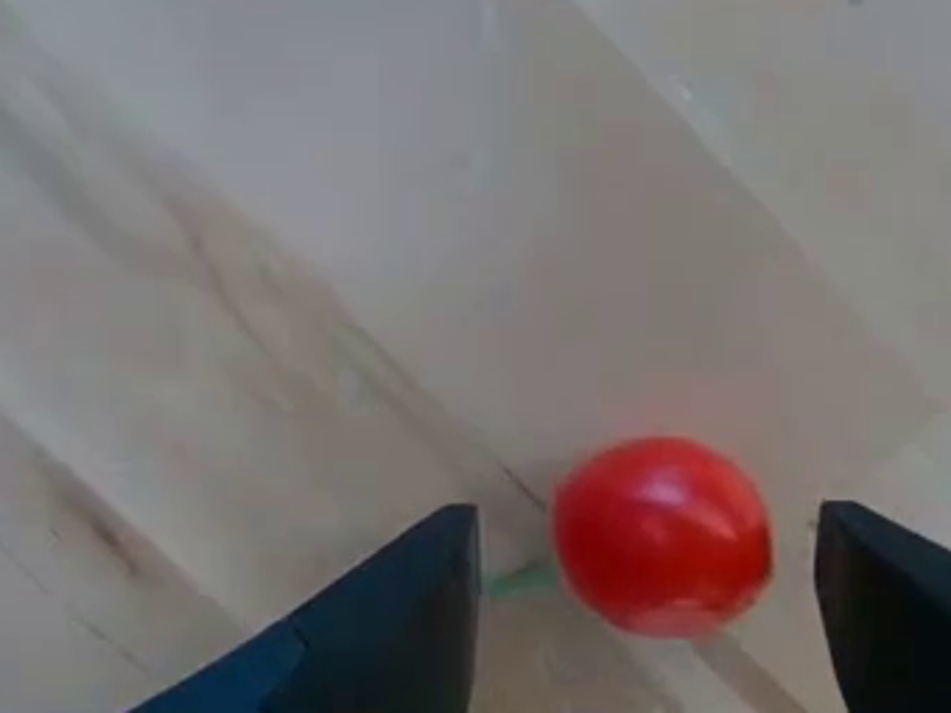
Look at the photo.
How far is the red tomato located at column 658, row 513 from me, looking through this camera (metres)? ~0.101 m
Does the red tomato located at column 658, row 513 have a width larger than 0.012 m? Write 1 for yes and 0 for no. 1
